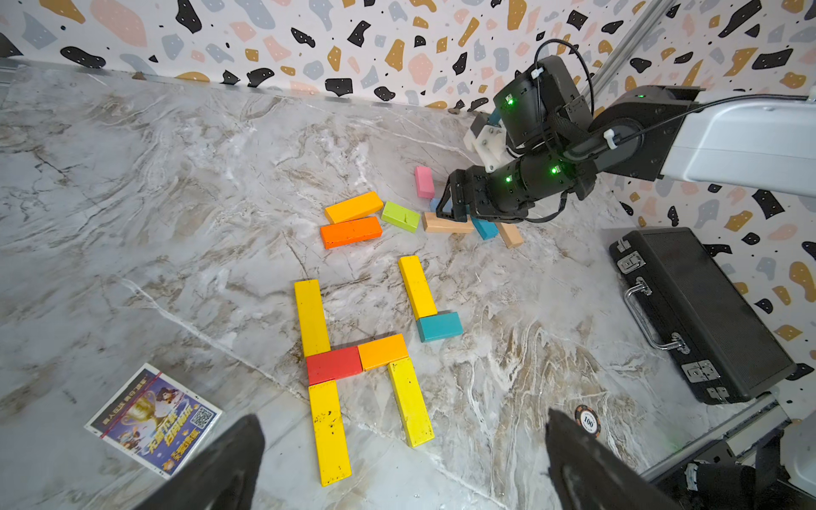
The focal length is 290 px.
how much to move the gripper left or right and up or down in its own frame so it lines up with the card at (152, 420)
left: 9.0 in, then down: 5.8 in

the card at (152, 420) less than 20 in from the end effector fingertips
yes

